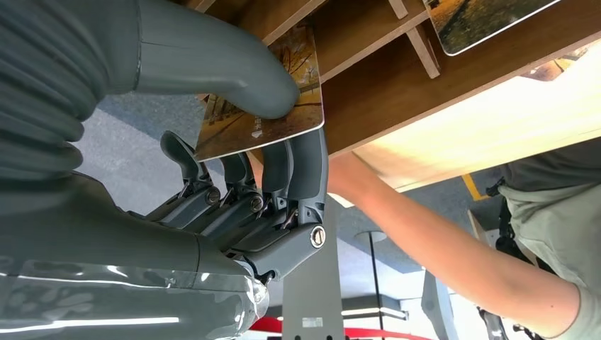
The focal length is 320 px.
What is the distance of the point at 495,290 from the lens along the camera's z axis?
40.7 cm

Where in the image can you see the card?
[282, 126]
